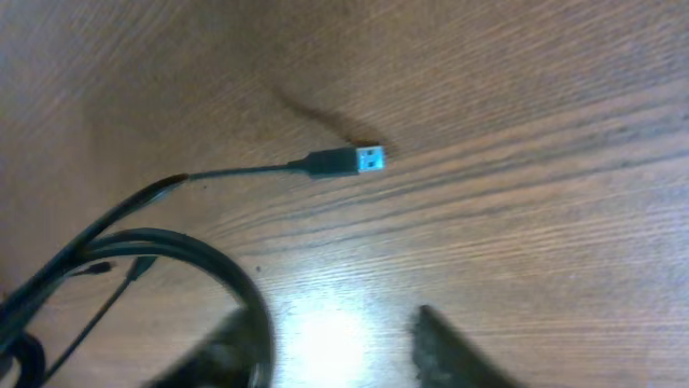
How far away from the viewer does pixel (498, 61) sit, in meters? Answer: 0.144m
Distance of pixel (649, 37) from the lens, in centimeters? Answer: 12.1cm
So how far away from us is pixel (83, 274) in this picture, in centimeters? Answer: 40.0cm
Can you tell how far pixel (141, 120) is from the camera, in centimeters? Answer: 26.0cm
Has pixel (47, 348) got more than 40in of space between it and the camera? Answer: no
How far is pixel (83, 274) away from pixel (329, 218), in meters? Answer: 0.356m
